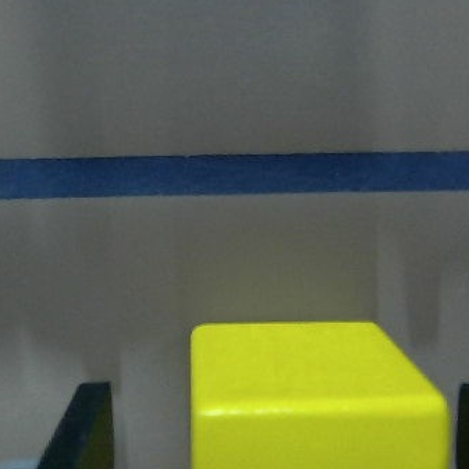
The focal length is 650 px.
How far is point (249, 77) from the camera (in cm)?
16.8
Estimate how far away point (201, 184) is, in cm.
17.1
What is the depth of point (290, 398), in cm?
12.8
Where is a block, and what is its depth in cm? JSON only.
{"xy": [322, 430], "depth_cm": 12.6}
